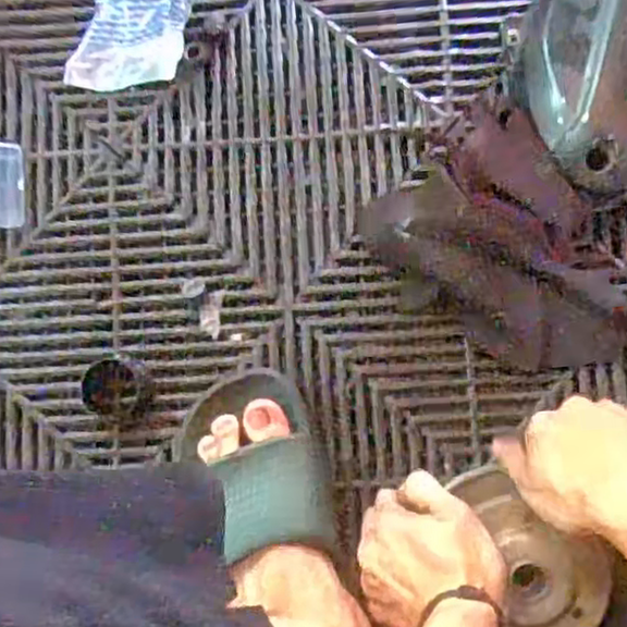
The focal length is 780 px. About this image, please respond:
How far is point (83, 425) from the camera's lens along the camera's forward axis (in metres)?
0.627

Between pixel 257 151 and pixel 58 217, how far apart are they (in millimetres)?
177

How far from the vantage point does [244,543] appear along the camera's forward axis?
1.765 ft

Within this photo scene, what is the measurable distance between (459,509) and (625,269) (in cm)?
23.7

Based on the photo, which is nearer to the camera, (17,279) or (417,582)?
(417,582)

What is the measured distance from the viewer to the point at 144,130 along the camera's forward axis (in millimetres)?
660

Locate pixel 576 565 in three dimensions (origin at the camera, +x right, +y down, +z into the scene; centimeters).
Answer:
(17.5, 16.8, 51.6)

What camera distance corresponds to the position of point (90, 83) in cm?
63.9

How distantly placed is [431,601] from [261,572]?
11.5 cm

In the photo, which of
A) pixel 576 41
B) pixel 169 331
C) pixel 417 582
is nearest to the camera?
pixel 417 582

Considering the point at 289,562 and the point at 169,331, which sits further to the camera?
the point at 169,331

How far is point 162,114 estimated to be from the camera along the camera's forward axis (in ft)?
2.164

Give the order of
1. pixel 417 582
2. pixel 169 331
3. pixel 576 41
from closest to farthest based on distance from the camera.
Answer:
pixel 417 582, pixel 576 41, pixel 169 331

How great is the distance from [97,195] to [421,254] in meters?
0.276

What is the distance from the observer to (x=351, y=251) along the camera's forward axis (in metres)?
0.636

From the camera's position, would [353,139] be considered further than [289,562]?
Yes

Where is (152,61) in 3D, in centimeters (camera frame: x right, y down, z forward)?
(-13.1, -20.6, 63.6)

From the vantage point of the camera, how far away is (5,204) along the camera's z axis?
656mm

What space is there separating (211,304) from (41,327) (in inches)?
5.65

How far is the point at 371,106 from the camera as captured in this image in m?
0.646

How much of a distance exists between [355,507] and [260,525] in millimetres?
88

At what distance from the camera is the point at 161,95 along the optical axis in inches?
25.96

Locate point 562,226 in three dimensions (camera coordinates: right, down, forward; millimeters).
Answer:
(195, -68, 607)
